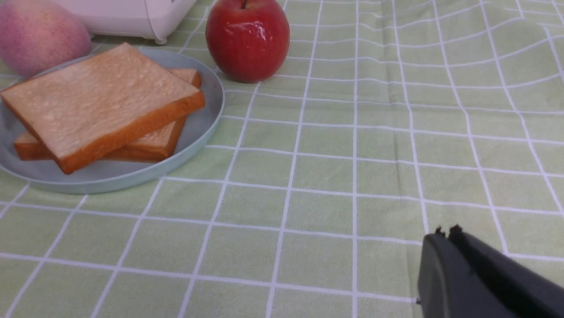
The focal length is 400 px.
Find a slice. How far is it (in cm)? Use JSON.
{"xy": [90, 106], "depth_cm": 30.5}
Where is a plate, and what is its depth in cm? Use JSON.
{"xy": [108, 176], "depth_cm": 29.9}
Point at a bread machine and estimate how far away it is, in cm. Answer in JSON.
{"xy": [147, 19], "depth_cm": 40.6}
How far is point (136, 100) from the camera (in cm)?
31.1
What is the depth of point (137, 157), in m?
0.307
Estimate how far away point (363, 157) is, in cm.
31.5
